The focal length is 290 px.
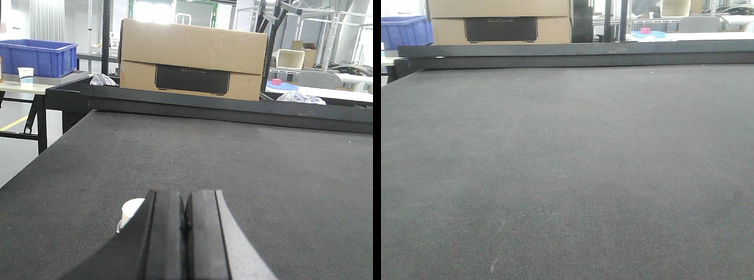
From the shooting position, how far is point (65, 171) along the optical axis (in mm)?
493

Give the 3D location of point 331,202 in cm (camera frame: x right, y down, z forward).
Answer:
(24.5, 12.2, 46.9)

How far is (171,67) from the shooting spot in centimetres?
89.6

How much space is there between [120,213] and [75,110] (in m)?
0.70

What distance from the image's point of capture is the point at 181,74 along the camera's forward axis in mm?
902

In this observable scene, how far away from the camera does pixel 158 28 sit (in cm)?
87.1

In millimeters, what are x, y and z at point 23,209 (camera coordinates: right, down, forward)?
(-204, 108, 380)

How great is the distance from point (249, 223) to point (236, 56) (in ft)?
2.05

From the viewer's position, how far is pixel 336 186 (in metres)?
0.53

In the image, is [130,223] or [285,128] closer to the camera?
[130,223]

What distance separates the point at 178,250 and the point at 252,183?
45.4 centimetres

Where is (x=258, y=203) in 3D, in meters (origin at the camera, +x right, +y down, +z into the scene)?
(0.121, 0.117, 0.444)

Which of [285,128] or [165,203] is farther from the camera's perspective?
[285,128]

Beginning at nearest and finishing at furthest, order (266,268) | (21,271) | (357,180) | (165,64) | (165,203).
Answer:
1. (266,268)
2. (165,203)
3. (21,271)
4. (357,180)
5. (165,64)

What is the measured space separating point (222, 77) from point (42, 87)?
824 millimetres

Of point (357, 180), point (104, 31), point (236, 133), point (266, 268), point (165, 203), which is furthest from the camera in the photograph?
point (104, 31)

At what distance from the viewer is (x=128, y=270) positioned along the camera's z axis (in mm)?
67

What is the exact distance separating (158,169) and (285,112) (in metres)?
0.55

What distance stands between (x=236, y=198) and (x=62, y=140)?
40.9 cm

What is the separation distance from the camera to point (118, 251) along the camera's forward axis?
7.4 centimetres

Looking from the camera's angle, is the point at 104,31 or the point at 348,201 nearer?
the point at 348,201

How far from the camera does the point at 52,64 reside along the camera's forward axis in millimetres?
1361

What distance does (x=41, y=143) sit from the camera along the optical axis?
139.4 centimetres
